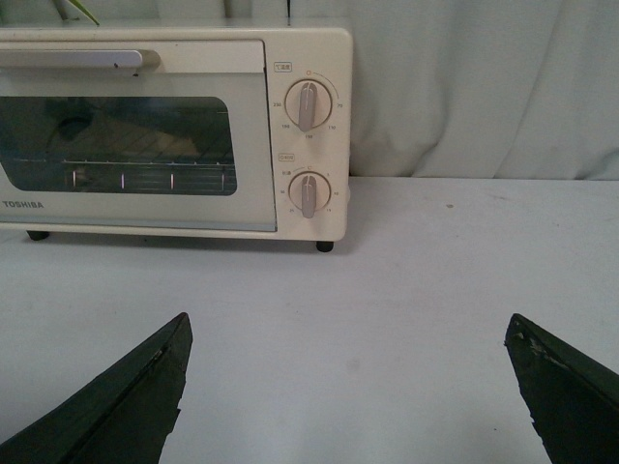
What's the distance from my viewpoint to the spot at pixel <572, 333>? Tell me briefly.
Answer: Somewhere near 30.1 centimetres.
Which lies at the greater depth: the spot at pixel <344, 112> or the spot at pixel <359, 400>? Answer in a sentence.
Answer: The spot at pixel <344, 112> is farther.
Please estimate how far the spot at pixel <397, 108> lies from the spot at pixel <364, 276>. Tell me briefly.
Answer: approx 24.9 centimetres
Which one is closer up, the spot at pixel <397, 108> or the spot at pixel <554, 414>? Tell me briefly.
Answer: Closer: the spot at pixel <554, 414>
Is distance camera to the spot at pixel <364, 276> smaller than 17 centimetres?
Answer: nope
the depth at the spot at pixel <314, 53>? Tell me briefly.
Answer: Roughly 27.6 centimetres.
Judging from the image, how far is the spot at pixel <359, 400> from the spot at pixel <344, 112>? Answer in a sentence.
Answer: The distance is about 20.8 centimetres.
